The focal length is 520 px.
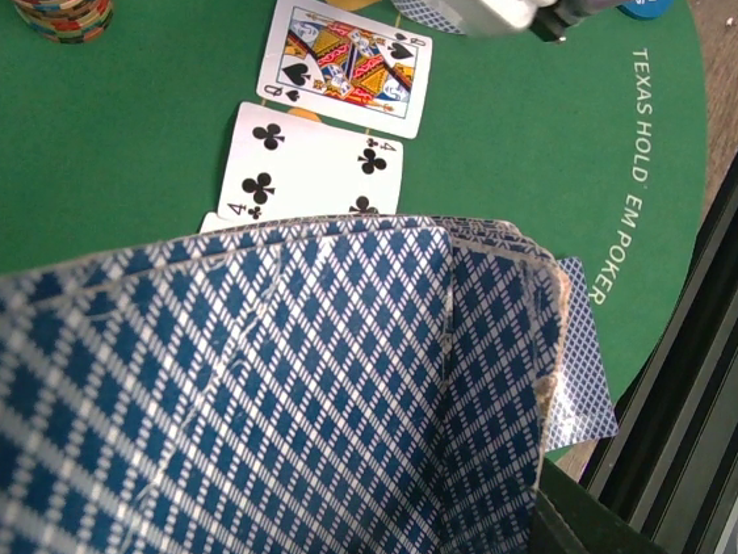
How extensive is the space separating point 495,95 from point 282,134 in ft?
0.406

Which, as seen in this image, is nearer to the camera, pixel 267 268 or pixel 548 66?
pixel 267 268

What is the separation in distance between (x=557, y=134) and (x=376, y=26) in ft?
0.391

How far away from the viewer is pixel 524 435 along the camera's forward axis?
0.063 metres

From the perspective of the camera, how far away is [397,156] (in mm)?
266

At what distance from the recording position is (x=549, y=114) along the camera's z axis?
29.5 cm

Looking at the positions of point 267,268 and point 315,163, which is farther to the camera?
point 315,163

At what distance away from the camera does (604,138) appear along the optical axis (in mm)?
303

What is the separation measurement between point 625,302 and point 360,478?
0.900ft

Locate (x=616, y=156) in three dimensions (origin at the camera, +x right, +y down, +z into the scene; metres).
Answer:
(0.147, -0.071, 0.304)

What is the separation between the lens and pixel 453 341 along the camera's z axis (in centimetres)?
7.1

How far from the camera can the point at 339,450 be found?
2.47 inches

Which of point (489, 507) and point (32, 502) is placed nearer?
point (32, 502)

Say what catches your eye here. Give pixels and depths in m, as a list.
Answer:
- green mat (96, 146): 0.234 m
- deck (267, 408): 0.055 m

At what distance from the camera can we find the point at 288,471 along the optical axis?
58mm

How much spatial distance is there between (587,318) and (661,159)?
0.384 ft

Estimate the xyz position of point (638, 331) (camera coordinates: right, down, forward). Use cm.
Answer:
(15.5, 3.1, 29.6)

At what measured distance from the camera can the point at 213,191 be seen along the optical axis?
0.803ft
